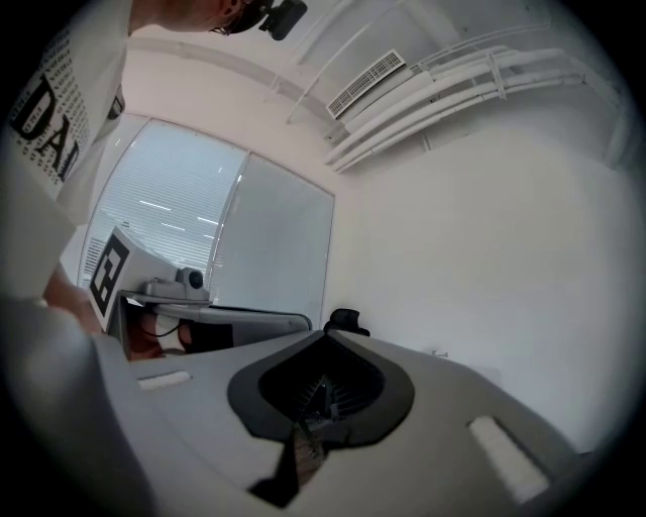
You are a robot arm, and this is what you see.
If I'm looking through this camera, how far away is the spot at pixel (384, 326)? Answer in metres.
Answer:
1.37 meters
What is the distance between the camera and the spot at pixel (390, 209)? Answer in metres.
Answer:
1.60 meters
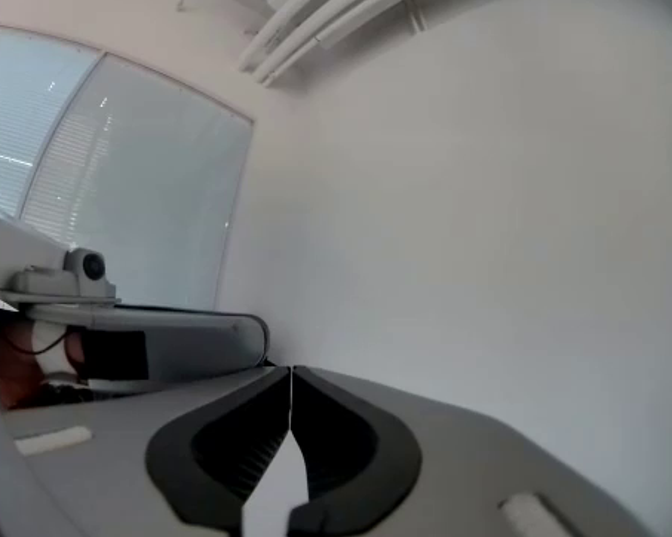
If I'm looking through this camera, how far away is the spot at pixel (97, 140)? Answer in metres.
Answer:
0.64 meters
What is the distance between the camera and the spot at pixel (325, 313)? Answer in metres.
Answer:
1.09 meters
